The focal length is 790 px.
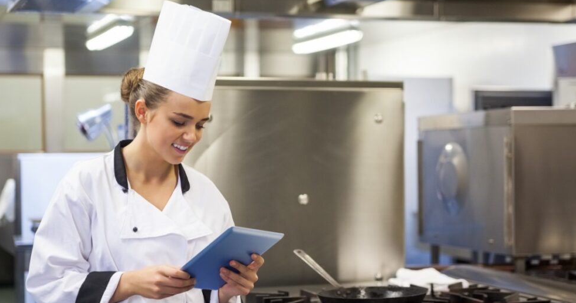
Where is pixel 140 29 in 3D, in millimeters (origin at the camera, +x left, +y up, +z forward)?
(1490, 1237, 8027)

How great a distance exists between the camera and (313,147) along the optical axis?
2.52m

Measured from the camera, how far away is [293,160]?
8.19ft

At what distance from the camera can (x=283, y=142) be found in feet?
8.14

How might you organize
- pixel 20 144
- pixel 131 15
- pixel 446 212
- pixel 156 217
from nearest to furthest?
pixel 156 217
pixel 131 15
pixel 446 212
pixel 20 144

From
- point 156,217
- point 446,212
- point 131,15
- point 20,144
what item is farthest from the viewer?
point 20,144

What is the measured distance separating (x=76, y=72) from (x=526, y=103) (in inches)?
198

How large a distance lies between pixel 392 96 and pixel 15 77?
5922mm

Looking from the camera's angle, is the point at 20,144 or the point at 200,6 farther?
the point at 20,144

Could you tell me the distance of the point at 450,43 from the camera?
23.3 feet

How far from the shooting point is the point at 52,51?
7.83 m

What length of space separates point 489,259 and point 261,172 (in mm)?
1340

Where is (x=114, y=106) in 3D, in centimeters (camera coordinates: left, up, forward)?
(173, 44, 791)

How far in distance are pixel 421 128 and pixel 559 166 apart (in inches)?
29.9

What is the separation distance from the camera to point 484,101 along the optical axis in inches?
165

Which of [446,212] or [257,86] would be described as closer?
[257,86]

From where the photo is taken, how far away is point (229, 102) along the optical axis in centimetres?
243

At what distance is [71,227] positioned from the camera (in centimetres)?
153

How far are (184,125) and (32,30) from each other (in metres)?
6.72

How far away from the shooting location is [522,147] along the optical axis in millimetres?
2760

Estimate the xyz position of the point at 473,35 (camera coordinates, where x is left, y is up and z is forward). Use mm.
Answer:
(-1567, 986, 6720)

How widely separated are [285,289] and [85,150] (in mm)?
5826

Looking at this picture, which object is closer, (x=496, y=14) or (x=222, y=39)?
(x=222, y=39)
